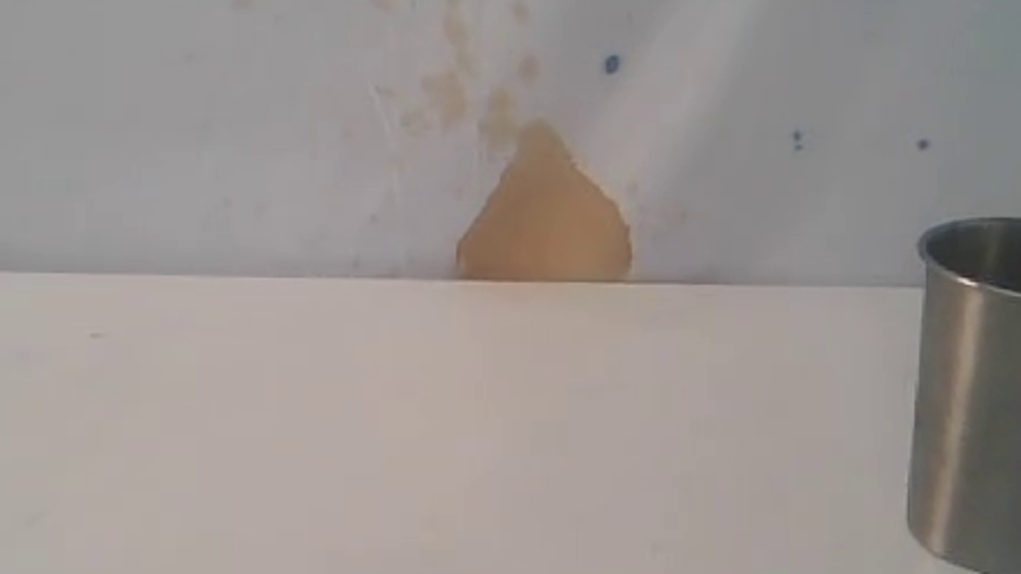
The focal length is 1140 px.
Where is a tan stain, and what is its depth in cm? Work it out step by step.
Location: (545, 223)
Edge pixels: (543, 278), (546, 123)
Size in pixels = √((546 − 543)² + (278 − 123)²) = 155 px
Real size ≈ 9.6 cm
Depth = focal length × real size / size in pixels = 1140 × 9.6 / 155 = 70.6 cm
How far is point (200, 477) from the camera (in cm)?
50.7
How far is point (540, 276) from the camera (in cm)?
70.7
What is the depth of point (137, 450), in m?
0.53
